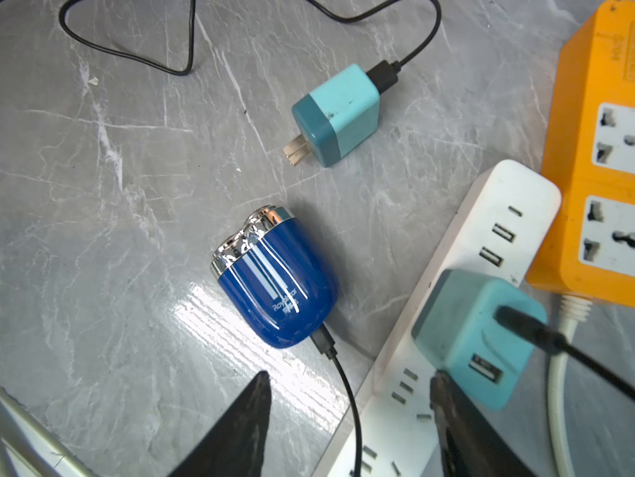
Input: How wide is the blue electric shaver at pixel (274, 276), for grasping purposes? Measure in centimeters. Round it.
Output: 5 centimeters
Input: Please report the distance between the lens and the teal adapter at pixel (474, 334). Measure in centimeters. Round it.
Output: 10 centimeters
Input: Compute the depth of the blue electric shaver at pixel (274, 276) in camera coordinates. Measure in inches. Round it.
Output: 6 inches
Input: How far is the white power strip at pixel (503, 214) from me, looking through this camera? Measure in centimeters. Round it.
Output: 15 centimeters
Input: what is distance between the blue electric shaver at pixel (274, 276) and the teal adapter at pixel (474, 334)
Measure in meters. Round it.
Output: 0.10 meters
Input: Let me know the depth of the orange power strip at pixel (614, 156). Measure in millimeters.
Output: 141 millimeters
